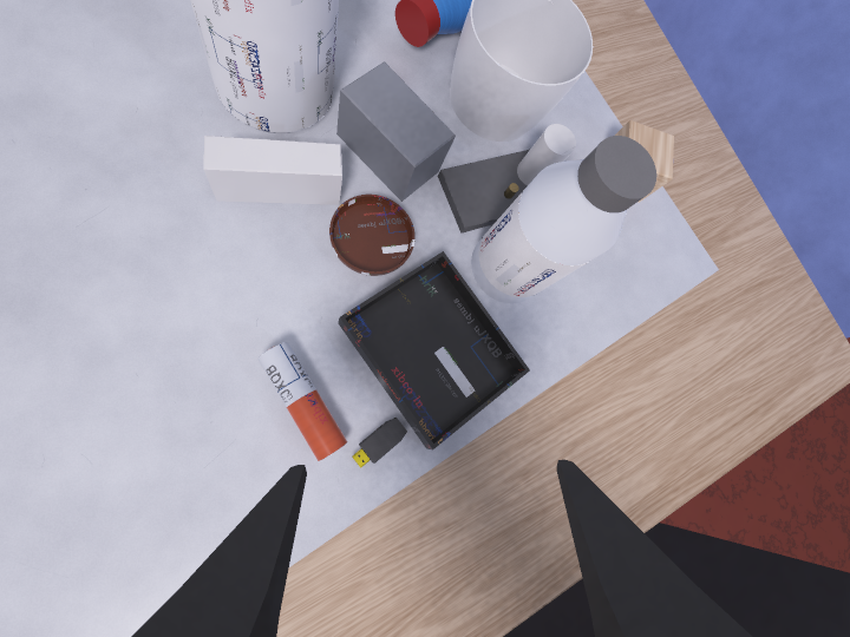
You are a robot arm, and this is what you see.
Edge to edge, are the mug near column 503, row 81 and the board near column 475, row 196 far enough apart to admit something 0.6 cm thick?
Yes

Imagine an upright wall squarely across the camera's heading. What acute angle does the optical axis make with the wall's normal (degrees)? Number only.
71

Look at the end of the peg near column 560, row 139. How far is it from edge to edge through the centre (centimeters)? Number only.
2.2

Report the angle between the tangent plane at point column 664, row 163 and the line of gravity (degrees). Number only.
90

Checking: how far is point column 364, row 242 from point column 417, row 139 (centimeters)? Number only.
6.9

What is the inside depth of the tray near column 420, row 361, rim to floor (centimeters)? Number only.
1.3

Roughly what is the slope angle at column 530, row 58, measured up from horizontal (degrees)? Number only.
81

